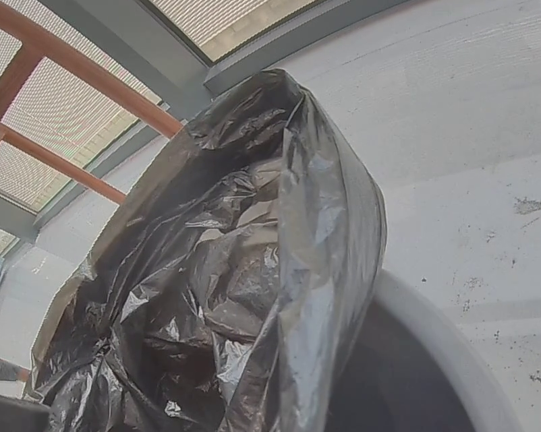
Tell which is farther away: point (486, 56) or point (405, 40).
Answer: point (405, 40)
Say which is more distant from the camera: point (206, 7) or point (408, 11).
Answer: point (206, 7)
Estimate the true distance between point (494, 358) and point (206, 7).
Answer: about 0.908 m
Need depth of point (281, 21) from the camera.
Answer: about 0.797 m
Estimate the camera's range to point (375, 67).
Answer: about 0.581 m
Tell me the distance from the viewpoint to point (494, 358).
Answer: about 0.251 m
How far would I have to move to get from point (405, 40) to point (408, 11) in a straight line?
Answer: about 0.102 m
